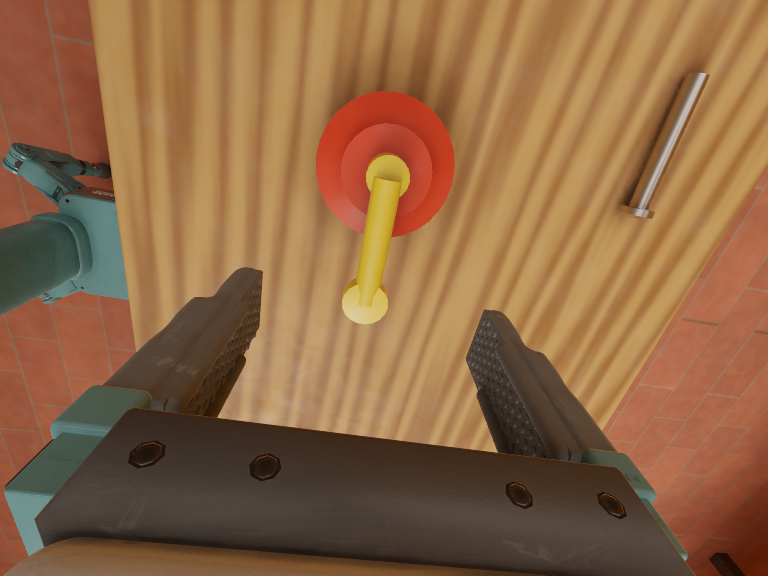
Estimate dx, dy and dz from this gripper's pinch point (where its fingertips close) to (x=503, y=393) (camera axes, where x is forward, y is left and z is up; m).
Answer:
(-0.031, -0.048, -0.024)

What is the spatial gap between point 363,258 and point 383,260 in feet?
0.048

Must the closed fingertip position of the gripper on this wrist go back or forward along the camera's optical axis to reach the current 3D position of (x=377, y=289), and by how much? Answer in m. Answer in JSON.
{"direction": "forward", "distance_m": 0.110}

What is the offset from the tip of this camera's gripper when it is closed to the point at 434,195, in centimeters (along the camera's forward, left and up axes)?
(12.5, -4.6, 8.7)

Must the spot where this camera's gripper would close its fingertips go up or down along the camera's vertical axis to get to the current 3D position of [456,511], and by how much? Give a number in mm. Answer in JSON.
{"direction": "down", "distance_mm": 22}

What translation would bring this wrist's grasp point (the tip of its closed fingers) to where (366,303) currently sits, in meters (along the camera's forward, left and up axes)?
(0.112, 0.008, 0.001)

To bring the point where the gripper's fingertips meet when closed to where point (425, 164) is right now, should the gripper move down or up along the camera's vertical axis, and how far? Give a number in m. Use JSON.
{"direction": "up", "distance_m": 0.104}

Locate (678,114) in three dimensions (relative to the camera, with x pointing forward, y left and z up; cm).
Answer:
(29.1, -24.8, 14.6)

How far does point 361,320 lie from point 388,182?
10.8 cm

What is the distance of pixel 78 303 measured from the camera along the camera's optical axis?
1.260 meters

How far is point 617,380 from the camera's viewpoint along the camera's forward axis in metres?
0.434

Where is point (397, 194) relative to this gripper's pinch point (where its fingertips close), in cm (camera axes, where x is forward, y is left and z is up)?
(8.1, -1.5, 7.6)

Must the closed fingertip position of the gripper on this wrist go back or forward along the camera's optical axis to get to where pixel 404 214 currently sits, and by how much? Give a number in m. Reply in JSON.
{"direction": "forward", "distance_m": 0.116}

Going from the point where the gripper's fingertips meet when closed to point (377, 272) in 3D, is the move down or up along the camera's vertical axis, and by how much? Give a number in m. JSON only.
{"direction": "up", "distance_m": 0.025}

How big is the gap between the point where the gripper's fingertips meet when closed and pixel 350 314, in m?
0.121

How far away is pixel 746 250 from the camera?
126.2 centimetres

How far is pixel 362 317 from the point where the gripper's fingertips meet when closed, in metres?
0.120

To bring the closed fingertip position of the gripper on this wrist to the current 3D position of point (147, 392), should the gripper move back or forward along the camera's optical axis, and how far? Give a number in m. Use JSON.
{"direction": "back", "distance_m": 0.079}

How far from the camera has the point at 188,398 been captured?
0.261ft
